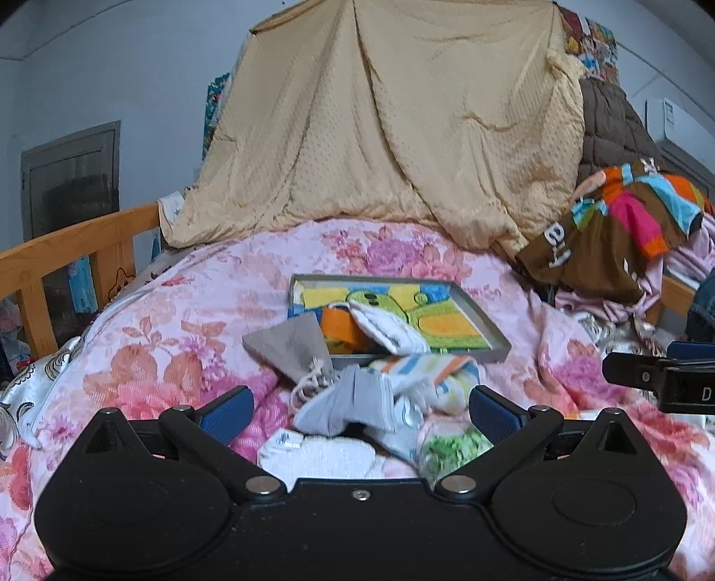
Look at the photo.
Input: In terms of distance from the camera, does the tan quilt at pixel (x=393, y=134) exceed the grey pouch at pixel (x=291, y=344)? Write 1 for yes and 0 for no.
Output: 1
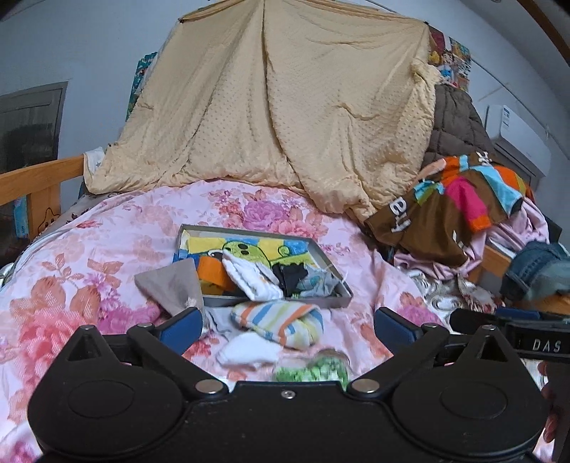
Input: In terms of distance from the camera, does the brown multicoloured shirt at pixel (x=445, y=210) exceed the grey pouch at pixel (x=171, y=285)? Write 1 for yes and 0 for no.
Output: 1
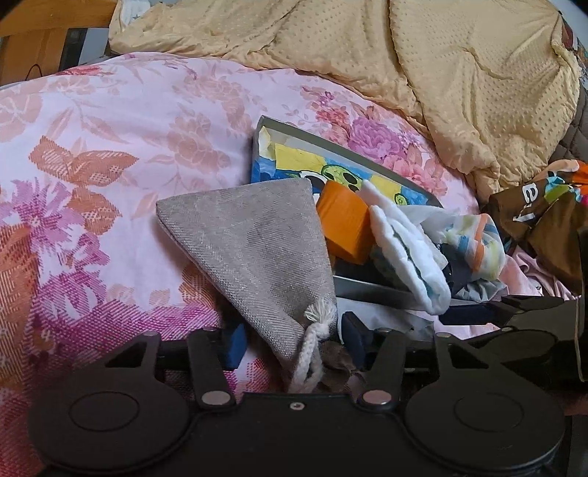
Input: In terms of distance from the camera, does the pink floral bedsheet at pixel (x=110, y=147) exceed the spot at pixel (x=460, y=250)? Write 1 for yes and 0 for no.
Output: 0
